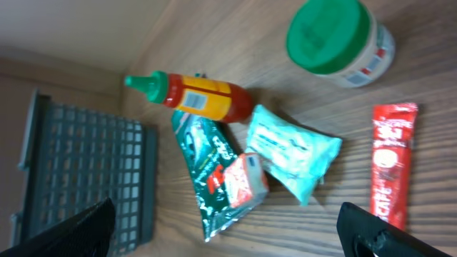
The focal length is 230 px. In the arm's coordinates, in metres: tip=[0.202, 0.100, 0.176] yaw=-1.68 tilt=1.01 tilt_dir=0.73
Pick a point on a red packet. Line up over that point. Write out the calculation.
Red packet: at (394, 116)
Going straight down, the gripper lands at: (377, 189)
Offset right in the image ≈ 0.019 m
Offset up in the image ≈ 0.064 m
Image right, in the arm's axes = (cos(yaw), sin(yaw)) = (cos(-1.68), sin(-1.68)) = (-0.109, -0.994)
Image up, in the arm's axes = (-sin(yaw), cos(yaw)) = (0.994, -0.109)
Move = offset right × image right + offset up × image up = 0.019 × (-0.109, -0.994) + 0.064 × (0.994, -0.109) = (0.062, -0.026) m
New position = tip + move = (0.202, 0.100) + (0.062, -0.026) = (0.264, 0.074) m
Distance to move = √(0.062² + (-0.026)²) = 0.067 m
Lined up already (within 0.02 m)? 0.067 ≥ 0.02, so no
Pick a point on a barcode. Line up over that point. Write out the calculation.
Barcode: at (196, 99)
Going straight down, the gripper lands at: (377, 189)
Offset right in the image ≈ -0.173 m
Offset up in the image ≈ 0.107 m
Image right, in the arm's axes = (cos(yaw), sin(yaw)) = (cos(-1.68), sin(-1.68)) = (-0.109, -0.994)
Image up, in the arm's axes = (-sin(yaw), cos(yaw)) = (0.994, -0.109)
Move = offset right × image right + offset up × image up = -0.173 × (-0.109, -0.994) + 0.107 × (0.994, -0.109) = (0.125, 0.160) m
New position = tip + move = (0.202, 0.100) + (0.125, 0.160) = (0.327, 0.260) m
Distance to move = √(0.125² + 0.160²) = 0.203 m
Lined up already (within 0.02 m)? 0.203 ≥ 0.02, so no
